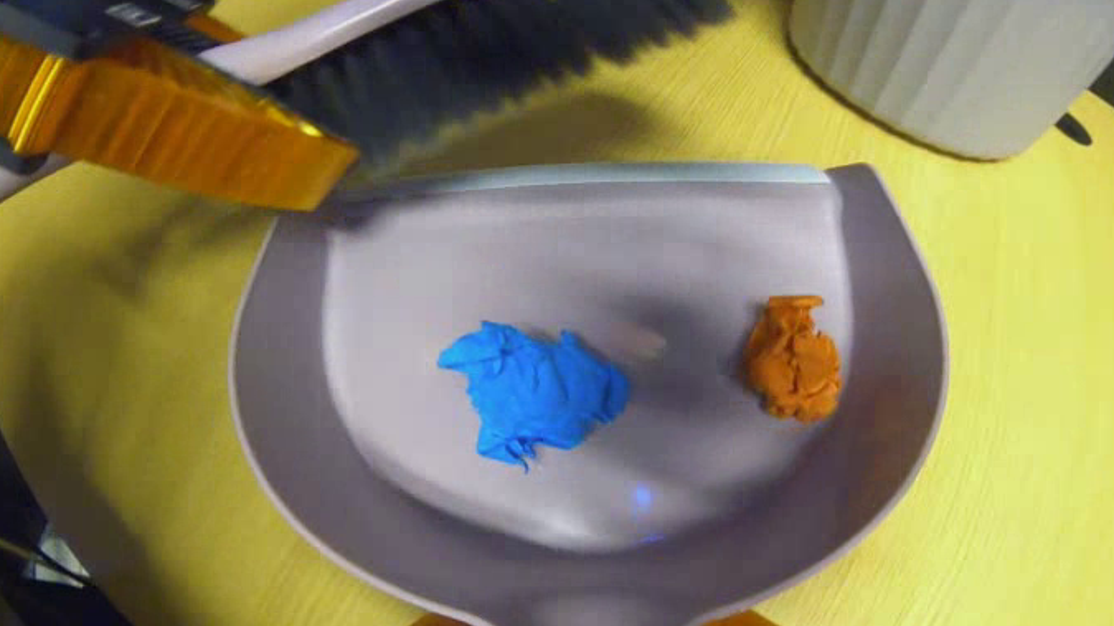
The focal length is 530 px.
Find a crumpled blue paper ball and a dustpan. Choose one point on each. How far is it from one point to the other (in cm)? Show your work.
Crumpled blue paper ball: at (532, 388), depth ~ 16.3 cm
Dustpan: at (585, 286), depth ~ 17.3 cm
Difference across the image ~ 4.1 cm
Depth difference = 17.3 - 16.3 = 1.0 cm
Total distance = sqrt(difference across the image**2 + depth difference**2) = sqrt(4.1**2 + 1.0**2) = 4.2 cm
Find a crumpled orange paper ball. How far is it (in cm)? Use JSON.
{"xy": [794, 359], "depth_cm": 15.5}
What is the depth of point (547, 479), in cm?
15.8
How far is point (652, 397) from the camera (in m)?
0.165
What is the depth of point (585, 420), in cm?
16.1
